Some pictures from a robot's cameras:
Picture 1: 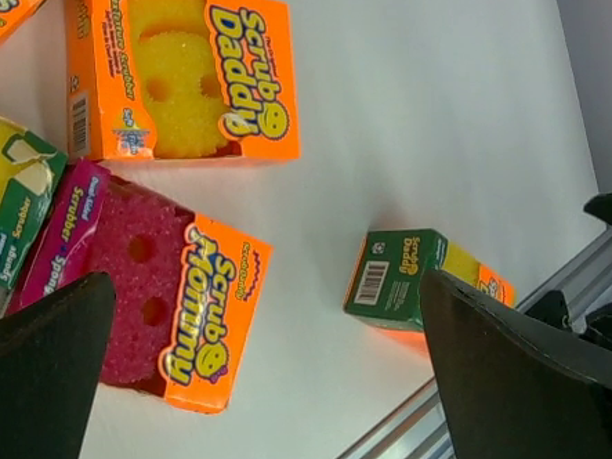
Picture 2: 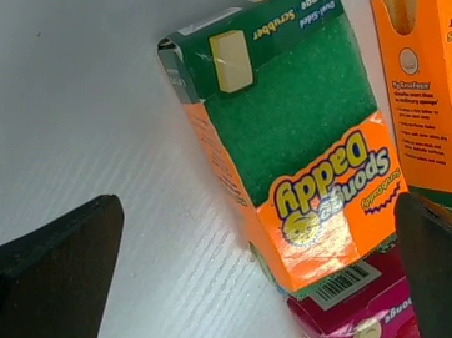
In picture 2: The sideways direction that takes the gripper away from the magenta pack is left.
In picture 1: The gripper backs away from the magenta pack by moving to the right.
